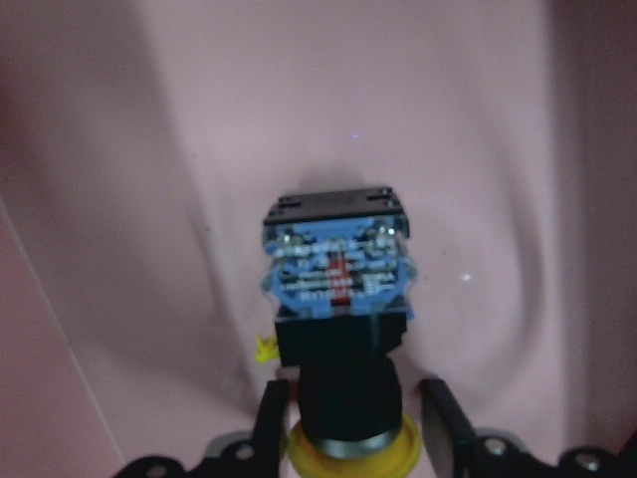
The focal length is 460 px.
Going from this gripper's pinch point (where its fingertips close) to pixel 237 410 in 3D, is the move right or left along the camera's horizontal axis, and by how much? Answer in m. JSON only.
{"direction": "left", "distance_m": 0.040}

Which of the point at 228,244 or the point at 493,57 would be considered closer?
the point at 493,57

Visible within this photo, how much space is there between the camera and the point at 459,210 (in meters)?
0.131

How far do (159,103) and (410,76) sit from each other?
0.222 feet

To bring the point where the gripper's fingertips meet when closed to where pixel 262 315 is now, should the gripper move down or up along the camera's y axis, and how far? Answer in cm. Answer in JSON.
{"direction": "up", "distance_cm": 3.4}

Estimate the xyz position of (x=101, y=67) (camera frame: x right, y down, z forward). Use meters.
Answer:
(-0.059, -0.046, 0.124)

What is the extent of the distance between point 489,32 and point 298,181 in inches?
2.45

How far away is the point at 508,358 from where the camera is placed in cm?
14.6

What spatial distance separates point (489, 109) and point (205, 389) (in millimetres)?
123

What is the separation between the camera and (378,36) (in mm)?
118

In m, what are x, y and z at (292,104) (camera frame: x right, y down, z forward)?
(-0.008, -0.036, 0.124)

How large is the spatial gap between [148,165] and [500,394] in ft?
0.428

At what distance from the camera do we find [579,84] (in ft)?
0.390

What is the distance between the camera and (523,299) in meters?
0.139

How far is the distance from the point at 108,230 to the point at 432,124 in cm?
9.8

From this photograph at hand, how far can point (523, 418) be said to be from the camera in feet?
0.503

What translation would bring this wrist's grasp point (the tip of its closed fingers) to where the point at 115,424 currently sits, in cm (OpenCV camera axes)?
(-8.4, 0.8, 0.3)

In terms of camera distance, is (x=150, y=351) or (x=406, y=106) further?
(x=150, y=351)

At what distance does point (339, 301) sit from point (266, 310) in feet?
0.137

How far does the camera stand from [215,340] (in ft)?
0.489

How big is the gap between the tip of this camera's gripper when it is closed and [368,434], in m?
0.038

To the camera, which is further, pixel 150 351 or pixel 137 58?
pixel 150 351

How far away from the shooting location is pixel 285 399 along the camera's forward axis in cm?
14.4

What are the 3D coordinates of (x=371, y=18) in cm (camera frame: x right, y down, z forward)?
(1.3, -5.6, 11.6)

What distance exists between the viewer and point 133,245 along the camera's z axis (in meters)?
0.140
